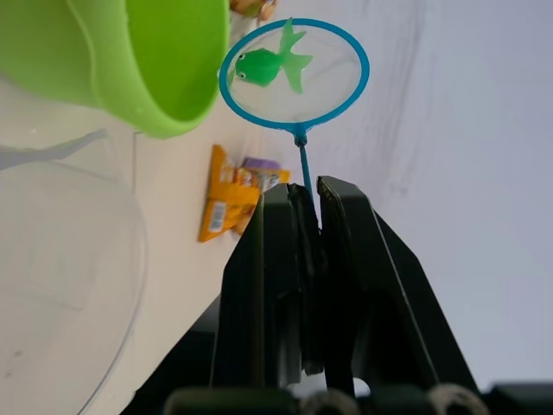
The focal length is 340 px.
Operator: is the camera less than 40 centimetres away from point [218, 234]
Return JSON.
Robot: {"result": false}
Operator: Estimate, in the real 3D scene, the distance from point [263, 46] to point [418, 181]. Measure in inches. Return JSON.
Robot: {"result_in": 21.9}
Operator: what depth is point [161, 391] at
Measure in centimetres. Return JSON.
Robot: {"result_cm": 6.6}
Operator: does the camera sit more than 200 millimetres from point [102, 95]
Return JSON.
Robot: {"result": false}
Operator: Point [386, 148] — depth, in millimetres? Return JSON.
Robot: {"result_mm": 661}
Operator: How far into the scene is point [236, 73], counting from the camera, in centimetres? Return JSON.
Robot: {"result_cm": 17.3}
